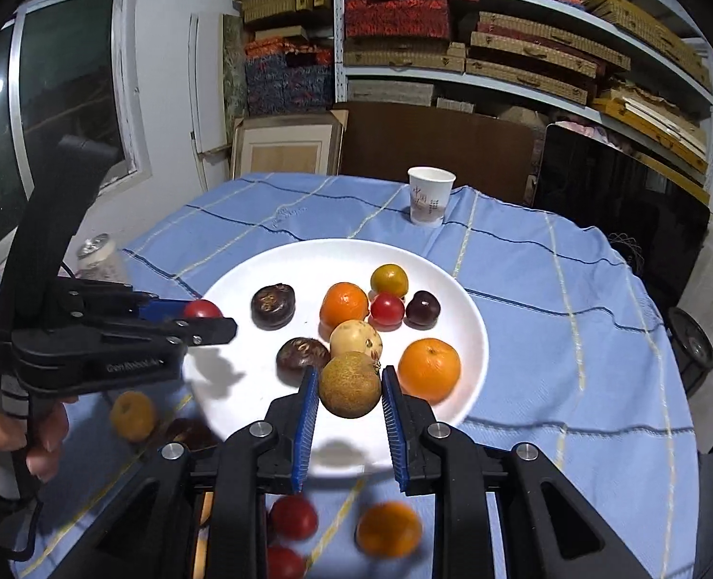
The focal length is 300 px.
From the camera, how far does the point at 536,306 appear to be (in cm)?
30.7

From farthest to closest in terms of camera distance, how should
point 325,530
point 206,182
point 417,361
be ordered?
point 206,182 > point 417,361 > point 325,530

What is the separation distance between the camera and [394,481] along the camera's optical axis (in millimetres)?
169

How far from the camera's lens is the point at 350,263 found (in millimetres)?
333

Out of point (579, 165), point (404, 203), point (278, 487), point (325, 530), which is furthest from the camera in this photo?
point (579, 165)

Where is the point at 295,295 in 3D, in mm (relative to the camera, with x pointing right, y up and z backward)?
(-59, -5, -280)

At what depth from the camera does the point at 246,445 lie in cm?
6.5

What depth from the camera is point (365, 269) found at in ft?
1.081

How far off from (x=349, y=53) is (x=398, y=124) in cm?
41.9

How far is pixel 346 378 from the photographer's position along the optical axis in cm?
10.9

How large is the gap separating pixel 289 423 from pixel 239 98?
180.5cm

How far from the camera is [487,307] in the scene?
0.306m

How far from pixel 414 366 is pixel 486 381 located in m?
0.085

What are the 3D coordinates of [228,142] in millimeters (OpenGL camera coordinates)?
(-712, 833, -1402)

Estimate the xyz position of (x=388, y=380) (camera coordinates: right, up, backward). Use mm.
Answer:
(12, -34, -107)

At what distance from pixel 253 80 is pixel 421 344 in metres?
1.736

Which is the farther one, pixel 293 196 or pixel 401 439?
pixel 293 196

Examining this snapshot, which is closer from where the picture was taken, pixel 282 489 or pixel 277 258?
pixel 282 489

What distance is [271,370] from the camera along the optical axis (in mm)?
231

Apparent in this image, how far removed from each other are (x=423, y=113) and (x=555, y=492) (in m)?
1.313

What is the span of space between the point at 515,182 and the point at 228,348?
1232 millimetres

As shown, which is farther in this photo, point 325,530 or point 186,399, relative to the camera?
point 186,399

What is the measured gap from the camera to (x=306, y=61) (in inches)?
48.29
